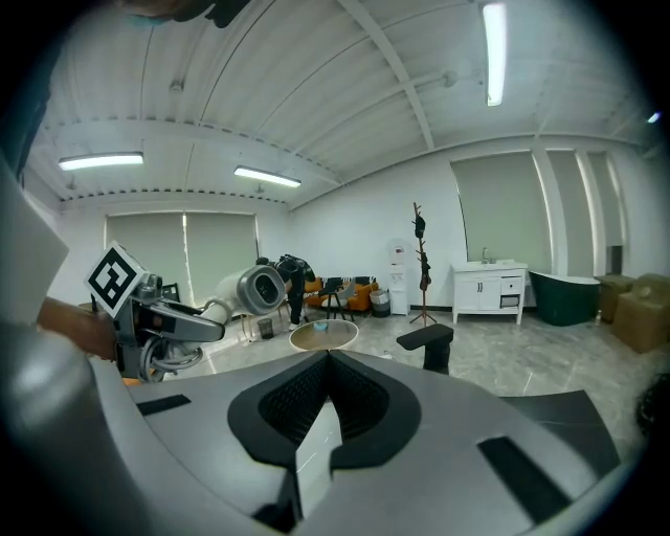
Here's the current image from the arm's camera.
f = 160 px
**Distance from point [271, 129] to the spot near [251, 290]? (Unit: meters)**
About 2.29m, straight-line.

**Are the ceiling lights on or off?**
Switched on

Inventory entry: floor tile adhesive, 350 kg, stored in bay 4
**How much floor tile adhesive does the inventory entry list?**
The entry lists 350 kg of floor tile adhesive.

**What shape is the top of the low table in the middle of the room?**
Round

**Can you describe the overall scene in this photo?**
This is a wide, fisheye view of a bright room with white walls, a ribbed white ceiling and a shiny grey floor. A grey and black gripper fills the foreground, with a robotic arm and a black-and-white square marker on the left. Further back are orange seating, a coat rack, a white sink cabinet, a dark green bathtub and some brown boxes.

